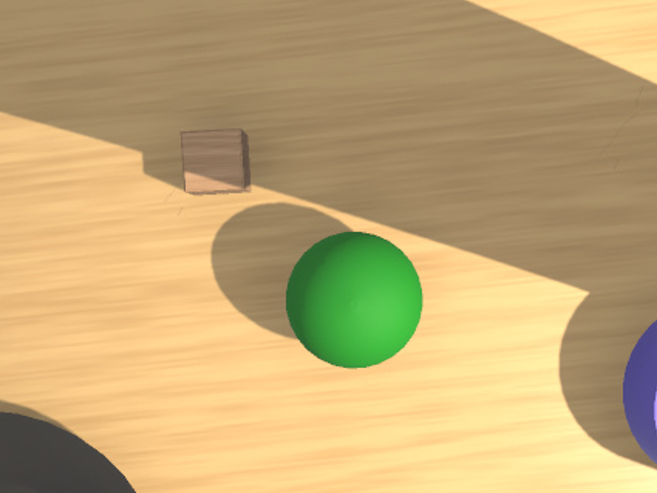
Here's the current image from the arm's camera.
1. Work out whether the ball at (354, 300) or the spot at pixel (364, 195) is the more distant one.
spot at pixel (364, 195)
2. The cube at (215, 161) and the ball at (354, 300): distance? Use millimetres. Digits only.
104
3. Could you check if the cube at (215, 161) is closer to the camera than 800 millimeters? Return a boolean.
True
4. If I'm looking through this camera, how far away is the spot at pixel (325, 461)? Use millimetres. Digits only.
449
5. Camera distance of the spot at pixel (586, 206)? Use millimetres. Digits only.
444
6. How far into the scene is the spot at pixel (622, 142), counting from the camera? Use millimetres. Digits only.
444
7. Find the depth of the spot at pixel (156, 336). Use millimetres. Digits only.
452
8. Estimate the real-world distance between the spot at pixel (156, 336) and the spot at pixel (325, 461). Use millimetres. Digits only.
114
